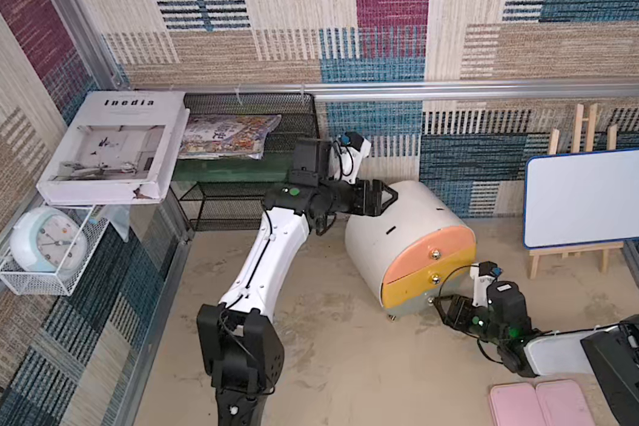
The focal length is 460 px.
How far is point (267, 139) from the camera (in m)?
0.857
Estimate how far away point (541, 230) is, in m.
1.057
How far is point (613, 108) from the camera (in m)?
1.024
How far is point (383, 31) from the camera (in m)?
0.877
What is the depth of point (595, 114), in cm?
97.1
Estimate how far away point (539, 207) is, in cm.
104.3
